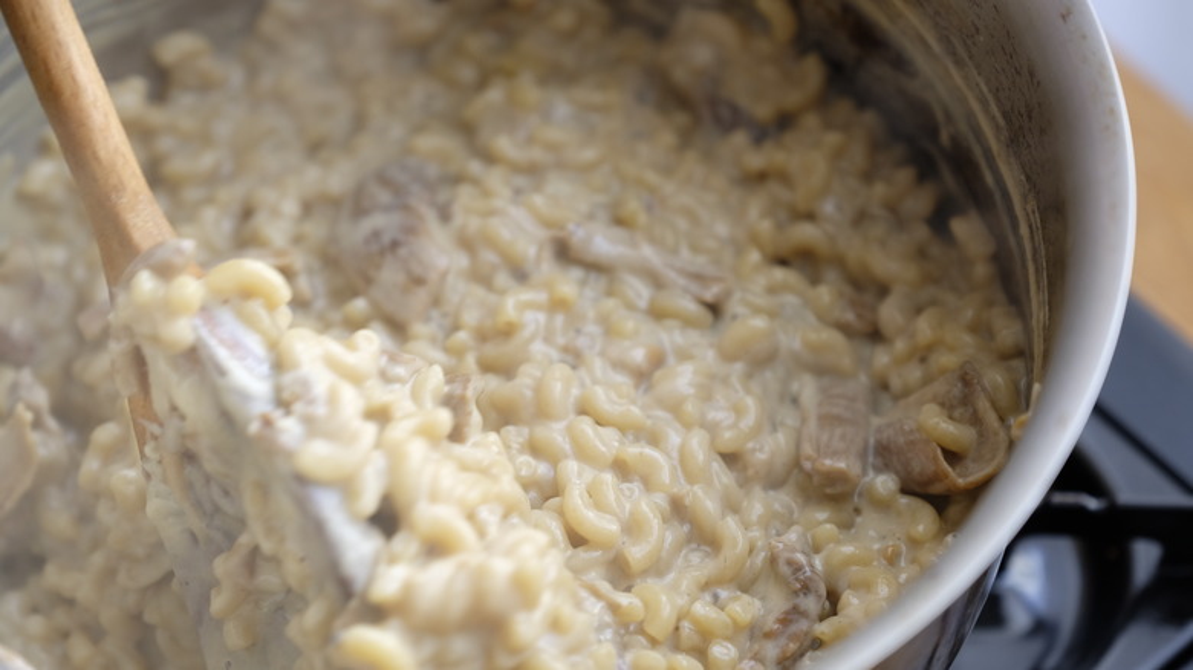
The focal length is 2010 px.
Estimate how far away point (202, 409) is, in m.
0.43
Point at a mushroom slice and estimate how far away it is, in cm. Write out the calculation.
Pixel: (643, 260)
Opposite edges: (565, 234), (728, 289)
Size in the image = sqrt((728 - 565)**2 + (289 - 234)**2) = 172 px
True size ~ 4.4 cm
Depth = focal length * true size / size in the image = 2010 * 4.4 / 172 = 51.4 cm
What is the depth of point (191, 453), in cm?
44.2
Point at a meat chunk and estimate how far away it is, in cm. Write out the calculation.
Pixel: (396, 239)
Opposite edges: (393, 321), (401, 161)
Size in the image = sqrt((401 - 393)**2 + (321 - 161)**2) = 160 px
True size ~ 4.1 cm
Depth = focal length * true size / size in the image = 2010 * 4.1 / 160 = 51.5 cm
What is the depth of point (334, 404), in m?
0.42
